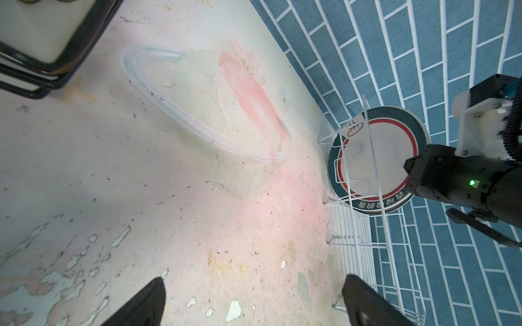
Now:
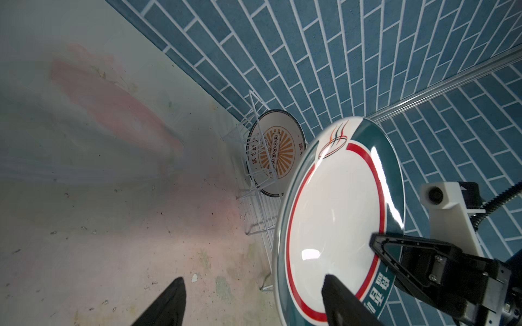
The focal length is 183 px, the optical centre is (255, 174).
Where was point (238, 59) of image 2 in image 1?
[352, 64]
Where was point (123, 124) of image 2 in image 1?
[253, 110]
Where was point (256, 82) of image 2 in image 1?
[365, 89]
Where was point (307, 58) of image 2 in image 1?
[440, 65]
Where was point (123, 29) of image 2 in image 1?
[262, 32]
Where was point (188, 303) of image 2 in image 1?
[276, 285]
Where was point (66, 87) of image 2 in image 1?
[227, 74]
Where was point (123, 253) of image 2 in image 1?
[241, 216]
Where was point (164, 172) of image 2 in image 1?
[273, 158]
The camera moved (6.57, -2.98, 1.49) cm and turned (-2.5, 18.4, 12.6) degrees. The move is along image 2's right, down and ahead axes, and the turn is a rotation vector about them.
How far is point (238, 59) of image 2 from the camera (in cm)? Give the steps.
In image 1: (352, 64)
Lens distortion: small, but non-square pixels can throw off triangulation
Estimated depth ≈ 43.3 cm
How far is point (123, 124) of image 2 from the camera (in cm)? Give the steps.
In image 1: (253, 110)
Lens distortion: small
Corrected for the turn = (253, 110) rotated by (2.5, -18.4, -12.6) degrees = (175, 105)
Disparity in x = 175 - 123 = 52 px
Pixels from centre = 175 - 255 = -80 px
Depth = (focal length * move right - pixels from centre * move ahead) / disparity = (183 * 6.57 - (-80) * 1.49) / 52 = (1202.31 - (-119.2)) / 52 = 1321.51 / 52 = 25.4 cm
